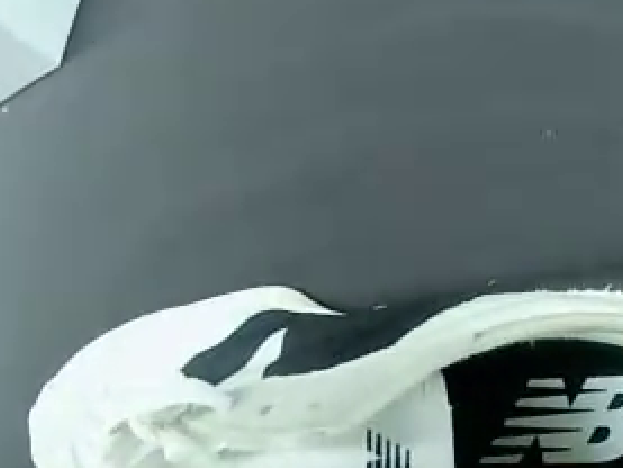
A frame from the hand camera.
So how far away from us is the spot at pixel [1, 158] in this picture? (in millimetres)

330

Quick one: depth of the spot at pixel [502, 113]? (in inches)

8.1

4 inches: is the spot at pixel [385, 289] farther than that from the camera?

Yep

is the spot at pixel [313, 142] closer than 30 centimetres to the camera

Yep

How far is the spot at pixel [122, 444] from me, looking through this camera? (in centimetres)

13.9

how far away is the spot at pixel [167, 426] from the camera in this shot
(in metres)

0.130

